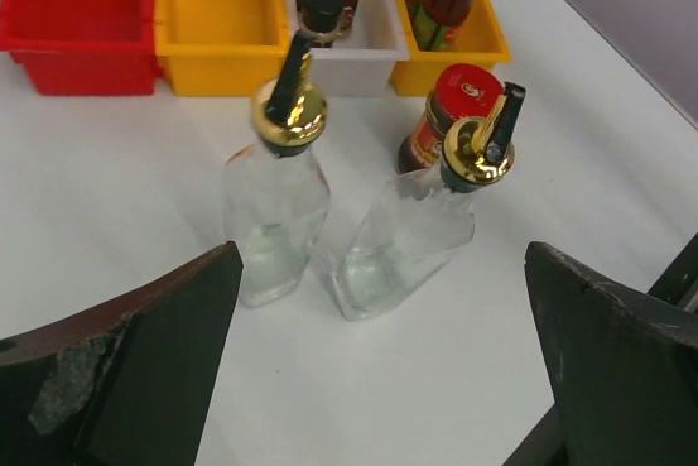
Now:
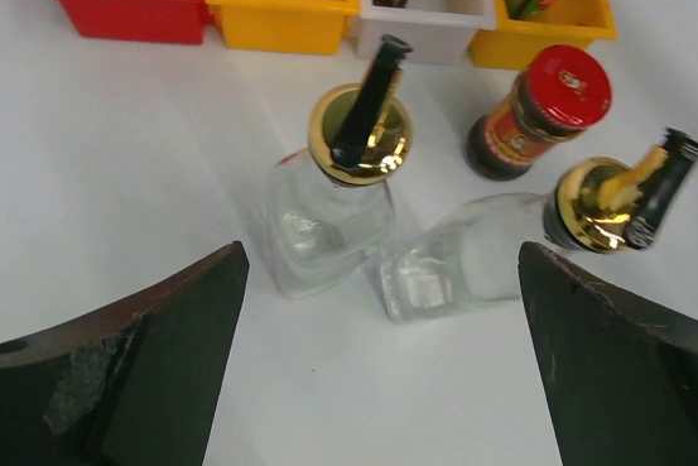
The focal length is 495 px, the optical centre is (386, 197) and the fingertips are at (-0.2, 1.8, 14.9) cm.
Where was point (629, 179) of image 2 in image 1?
[487, 123]
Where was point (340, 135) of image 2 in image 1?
[272, 98]
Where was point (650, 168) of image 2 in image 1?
[498, 110]
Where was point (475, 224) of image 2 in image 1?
[398, 201]
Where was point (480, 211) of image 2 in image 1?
[399, 187]
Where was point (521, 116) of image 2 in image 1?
[436, 124]
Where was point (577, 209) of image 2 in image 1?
[460, 157]
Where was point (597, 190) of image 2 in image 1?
[471, 139]
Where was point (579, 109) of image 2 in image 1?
[480, 112]
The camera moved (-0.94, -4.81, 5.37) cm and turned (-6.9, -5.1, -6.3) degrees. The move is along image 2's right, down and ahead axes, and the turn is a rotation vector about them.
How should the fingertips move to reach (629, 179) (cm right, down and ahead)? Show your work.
Match in image 1: (487, 123)
Lens distortion: small
With the camera's turn undone = (487, 123) rotated by (6.9, 5.1, 6.3) degrees = (548, 73)
Parallax in y = 73 - 179 = -106 px
Pixels from centre = 73 - 197 = -124 px
Depth = (focal length * move down - pixels from centre * move ahead) / parallax = (495 * (-4.81) - (-124) * 5.37) / (-106) = (-2380.95 - (-665.88)) / (-106) = -1715.07 / (-106) = 16.2 cm
Right of the camera = (x - centre x) * depth / focal length = (629 - 386) * 16.2 / 495 = 8.0 cm
Down from the camera = (y - centre y) * depth / focal length = (179 - 197) * 16.2 / 495 = -0.6 cm
From the fingertips = (right, down, depth) - fingertips = (8.0, -0.6, 16.2) - (-0.2, 1.8, 14.9) = (8.2, -2.4, 1.3) cm
Between the fingers? no
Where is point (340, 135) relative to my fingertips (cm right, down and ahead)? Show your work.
Match in image 1: (272, 98)
Lens distortion: small
With the camera's turn undone = (272, 98) rotated by (6.9, 5.1, 6.3) degrees = (330, 26)
Parallax in y = 26 - 135 = -109 px
Pixels from centre = 26 - 197 = -171 px
Depth = (focal length * move down - pixels from centre * move ahead) / parallax = (495 * (-4.81) - (-171) * 5.37) / (-109) = (-2380.95 - (-918.27)) / (-109) = -1462.68 / (-109) = 13.4 cm
Right of the camera = (x - centre x) * depth / focal length = (340 - 386) * 13.4 / 495 = -1.2 cm
Down from the camera = (y - centre y) * depth / focal length = (135 - 197) * 13.4 / 495 = -1.7 cm
From the fingertips = (right, down, depth) - fingertips = (-1.2, -1.7, 13.4) - (-0.2, 1.8, 14.9) = (-1.0, -3.5, -1.5) cm
Between the fingers? no
